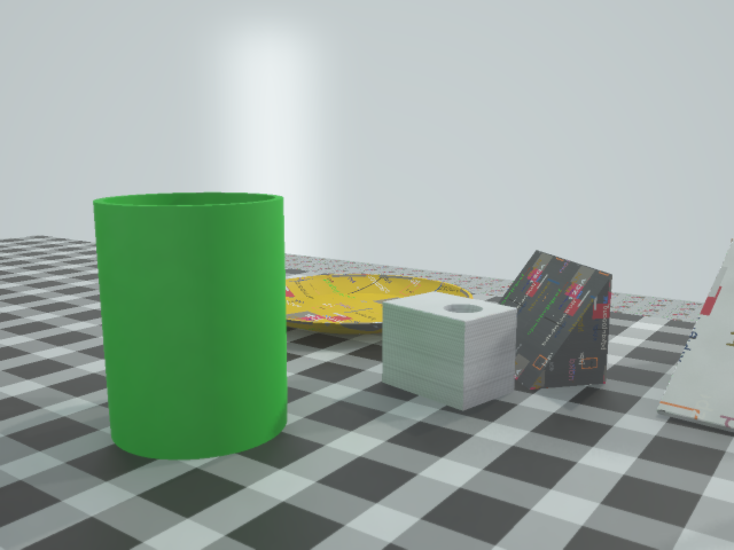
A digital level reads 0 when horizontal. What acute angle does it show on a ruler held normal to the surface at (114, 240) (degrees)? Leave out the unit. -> 0
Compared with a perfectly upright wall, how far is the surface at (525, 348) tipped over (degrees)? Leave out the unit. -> 36
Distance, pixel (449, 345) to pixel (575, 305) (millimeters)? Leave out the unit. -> 93
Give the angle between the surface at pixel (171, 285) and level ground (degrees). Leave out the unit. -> 90
